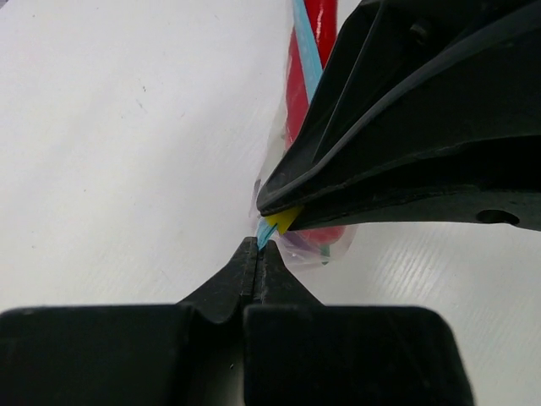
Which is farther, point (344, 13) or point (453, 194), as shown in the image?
point (344, 13)

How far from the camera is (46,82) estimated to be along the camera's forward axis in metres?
0.33

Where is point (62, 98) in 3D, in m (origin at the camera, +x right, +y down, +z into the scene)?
(-0.211, -0.110, 0.328)

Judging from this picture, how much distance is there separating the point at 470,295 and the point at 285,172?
248 millimetres

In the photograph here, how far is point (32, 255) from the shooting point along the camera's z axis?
0.30 metres

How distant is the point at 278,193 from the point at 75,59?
33.4 cm

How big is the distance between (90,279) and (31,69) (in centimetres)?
22.7

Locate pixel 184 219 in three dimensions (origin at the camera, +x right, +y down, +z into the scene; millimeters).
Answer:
(-80, 11, 300)

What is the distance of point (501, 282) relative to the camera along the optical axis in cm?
28.4

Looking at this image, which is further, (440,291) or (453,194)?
(440,291)

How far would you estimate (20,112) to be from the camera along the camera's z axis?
1.071ft

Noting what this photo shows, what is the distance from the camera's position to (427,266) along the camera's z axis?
28.8cm

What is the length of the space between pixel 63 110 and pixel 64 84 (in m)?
0.03

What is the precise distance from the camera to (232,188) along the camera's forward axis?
0.30 m

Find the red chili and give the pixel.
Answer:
(326,20)

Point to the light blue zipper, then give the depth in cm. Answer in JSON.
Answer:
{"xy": [267, 232], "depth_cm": 12.8}

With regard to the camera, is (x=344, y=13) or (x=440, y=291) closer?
(x=440, y=291)

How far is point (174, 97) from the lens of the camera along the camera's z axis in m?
0.33

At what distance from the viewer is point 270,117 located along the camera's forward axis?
1.045 feet
